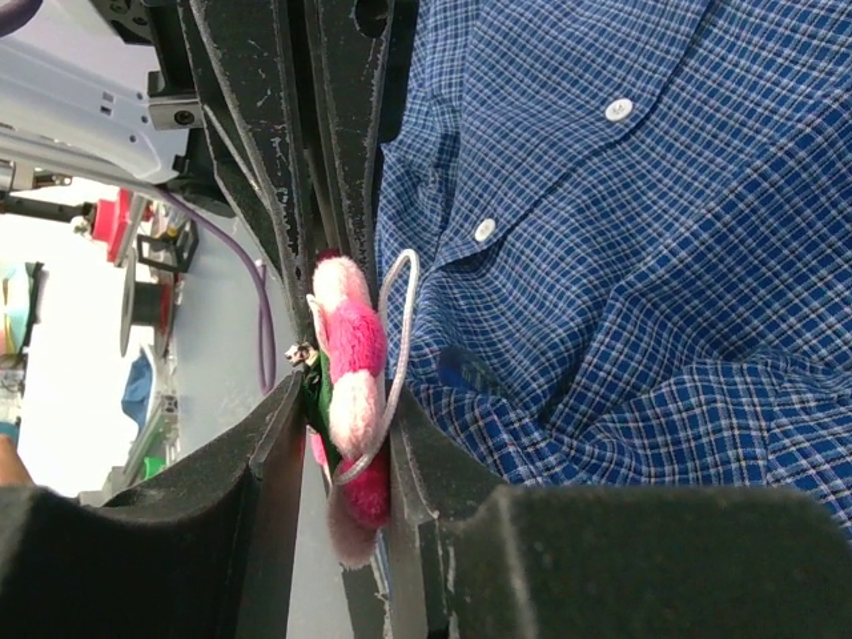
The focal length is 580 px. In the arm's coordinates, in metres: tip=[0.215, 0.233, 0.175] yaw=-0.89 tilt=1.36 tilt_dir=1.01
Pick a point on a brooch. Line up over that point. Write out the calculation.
Brooch: pixel (352, 353)
Where the gripper would land: (593, 420)
Gap right in the picture ≈ 0.027 m, ignoring height (the point only appears left of the landing spot because of the viewpoint)
Gap up in the picture ≈ 0.001 m
Picture right, in the arm's axes = (cos(yaw), sin(yaw)) = (cos(-0.89), sin(-0.89)) = (0.629, -0.777)
Picture up, in the arm's axes = (-sin(yaw), cos(yaw)) = (0.777, 0.629)
Move = gap right × picture right + gap up × picture up = 0.027 × (0.629, -0.777) + 0.001 × (0.777, 0.629) = (0.018, -0.020) m
New position = tip + move = (0.215, 0.233) + (0.018, -0.020) = (0.233, 0.213) m
Length of the move = √(0.018² + (-0.020)²) = 0.027 m
Lined up before the move (within 0.02 m)? 0.027 ≥ 0.02, so no
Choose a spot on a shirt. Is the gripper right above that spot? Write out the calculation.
Shirt: pixel (698, 266)
Where the gripper would land: (593, 420)
Gap right in the picture ≈ 0.035 m
Gap up in the picture ≈ 0.051 m
Picture right, in the arm's axes = (cos(yaw), sin(yaw)) = (cos(-0.89), sin(-0.89)) = (0.629, -0.777)
Picture up, in the arm's axes = (-sin(yaw), cos(yaw)) = (0.777, 0.629)
Move = gap right × picture right + gap up × picture up = 0.035 × (0.629, -0.777) + 0.051 × (0.777, 0.629) = (0.062, 0.005) m
New position = tip + move = (0.215, 0.233) + (0.062, 0.005) = (0.277, 0.238) m
Length of the move = √(0.062² + 0.005²) = 0.062 m
Lined up (within 0.02 m)? 0.062 ≥ 0.02, so no
